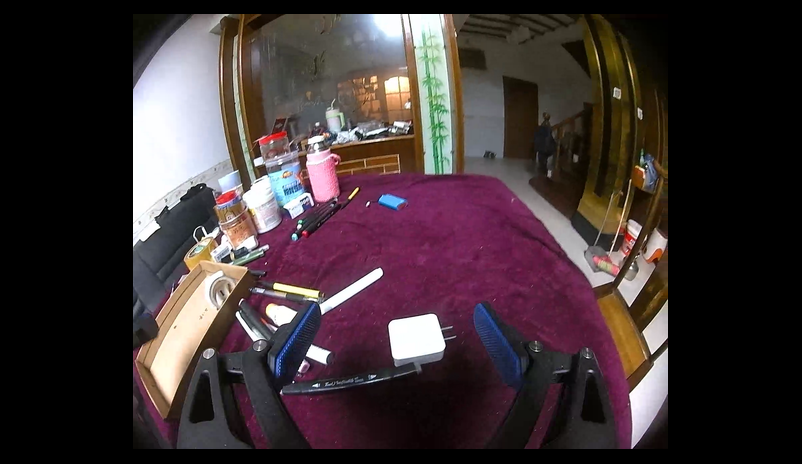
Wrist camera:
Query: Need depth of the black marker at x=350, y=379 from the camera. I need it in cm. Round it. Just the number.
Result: 16
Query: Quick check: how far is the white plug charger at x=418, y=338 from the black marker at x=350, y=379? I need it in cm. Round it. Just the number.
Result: 8
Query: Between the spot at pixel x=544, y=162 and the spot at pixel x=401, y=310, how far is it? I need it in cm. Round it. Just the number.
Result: 334
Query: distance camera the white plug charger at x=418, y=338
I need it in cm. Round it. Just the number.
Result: 18
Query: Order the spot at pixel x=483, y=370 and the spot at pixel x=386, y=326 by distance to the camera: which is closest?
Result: spot at pixel x=483, y=370
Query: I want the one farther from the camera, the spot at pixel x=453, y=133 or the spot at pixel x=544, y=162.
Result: spot at pixel x=544, y=162
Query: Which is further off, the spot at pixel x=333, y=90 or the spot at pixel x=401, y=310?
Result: spot at pixel x=333, y=90
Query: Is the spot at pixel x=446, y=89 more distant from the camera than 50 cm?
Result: Yes.
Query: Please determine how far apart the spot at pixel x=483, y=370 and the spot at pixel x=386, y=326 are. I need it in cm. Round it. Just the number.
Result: 12
